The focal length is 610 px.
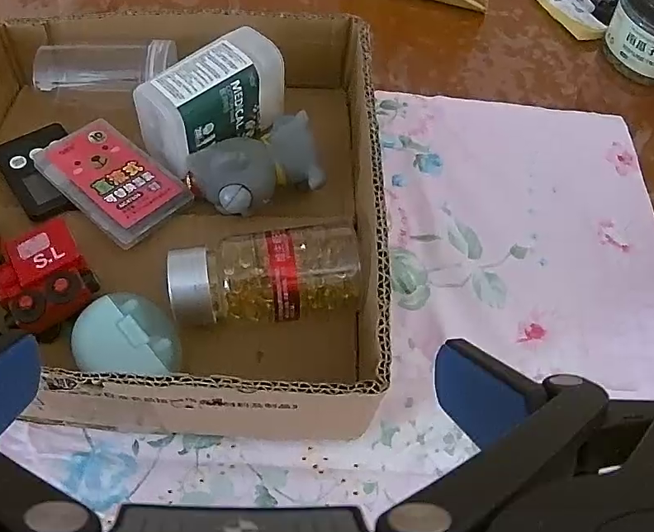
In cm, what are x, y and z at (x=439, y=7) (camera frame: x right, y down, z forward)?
(10.4, -22.3, 50.2)

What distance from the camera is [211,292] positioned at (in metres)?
0.283

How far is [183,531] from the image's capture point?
0.056 metres

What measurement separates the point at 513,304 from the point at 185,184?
8.14 inches

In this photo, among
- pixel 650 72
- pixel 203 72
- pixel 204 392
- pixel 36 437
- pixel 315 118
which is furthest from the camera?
pixel 650 72

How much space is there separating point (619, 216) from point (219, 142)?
0.908ft

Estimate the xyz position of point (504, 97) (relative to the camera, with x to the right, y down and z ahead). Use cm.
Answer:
(14.0, -12.6, 44.8)

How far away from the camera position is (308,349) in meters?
0.315

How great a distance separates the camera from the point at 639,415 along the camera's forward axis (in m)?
0.088

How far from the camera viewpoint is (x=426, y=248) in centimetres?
37.0

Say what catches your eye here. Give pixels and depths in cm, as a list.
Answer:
- grey toy animal (261,168): 31.9 cm
- red toy train (42,272): 28.7 cm
- teal round case (125,334): 28.4 cm
- red card case (112,181): 33.4 cm
- white medicine jar (211,94): 32.4 cm
- shallow cardboard box (368,144): 32.0 cm

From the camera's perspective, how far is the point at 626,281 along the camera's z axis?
0.370 meters

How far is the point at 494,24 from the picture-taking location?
49.6cm

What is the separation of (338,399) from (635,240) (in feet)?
0.856

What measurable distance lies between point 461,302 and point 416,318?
0.097ft

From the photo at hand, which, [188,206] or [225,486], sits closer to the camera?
[225,486]

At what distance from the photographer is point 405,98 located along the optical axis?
43.2cm

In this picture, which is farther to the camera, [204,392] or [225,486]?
[225,486]
